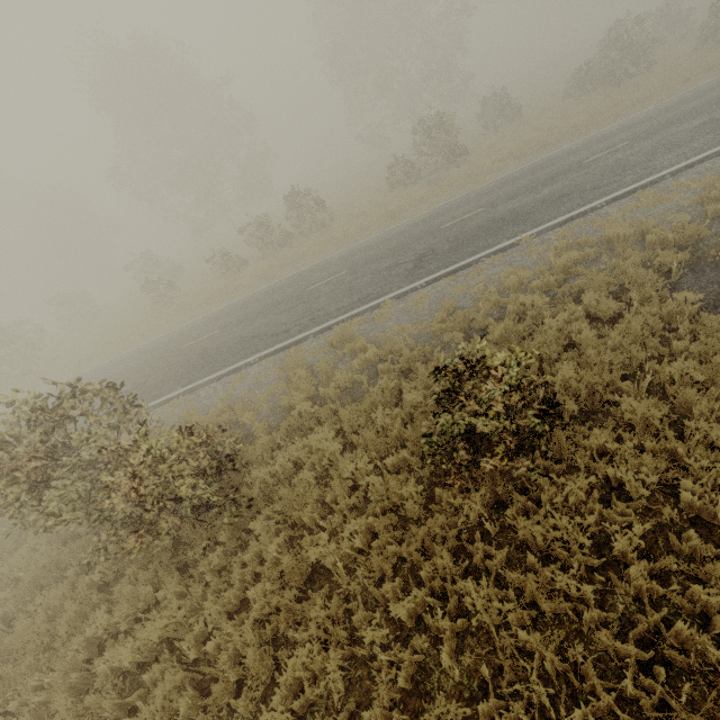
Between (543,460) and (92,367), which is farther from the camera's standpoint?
(92,367)

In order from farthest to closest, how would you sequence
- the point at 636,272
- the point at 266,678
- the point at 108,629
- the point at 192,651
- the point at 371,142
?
the point at 371,142 > the point at 636,272 > the point at 108,629 > the point at 192,651 > the point at 266,678

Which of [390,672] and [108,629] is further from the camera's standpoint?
[108,629]

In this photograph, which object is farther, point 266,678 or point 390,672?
point 266,678

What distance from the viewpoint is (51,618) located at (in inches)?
260

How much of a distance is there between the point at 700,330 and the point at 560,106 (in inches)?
1025

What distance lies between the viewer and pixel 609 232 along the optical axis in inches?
339

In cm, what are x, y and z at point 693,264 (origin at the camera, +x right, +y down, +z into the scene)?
(709, -202, 765)

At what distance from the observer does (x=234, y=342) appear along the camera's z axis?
520 inches

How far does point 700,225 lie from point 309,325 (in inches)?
392

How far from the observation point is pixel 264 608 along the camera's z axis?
5.19m

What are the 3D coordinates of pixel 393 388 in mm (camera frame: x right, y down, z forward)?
(743, 642, 8055)

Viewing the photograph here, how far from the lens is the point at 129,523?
20.6 ft

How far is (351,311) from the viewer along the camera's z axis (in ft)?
38.0

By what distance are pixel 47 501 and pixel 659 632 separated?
27.3ft

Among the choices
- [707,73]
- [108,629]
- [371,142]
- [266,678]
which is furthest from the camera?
[371,142]

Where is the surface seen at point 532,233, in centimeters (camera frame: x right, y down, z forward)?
(527, -386, 1098)

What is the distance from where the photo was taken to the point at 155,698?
14.6ft
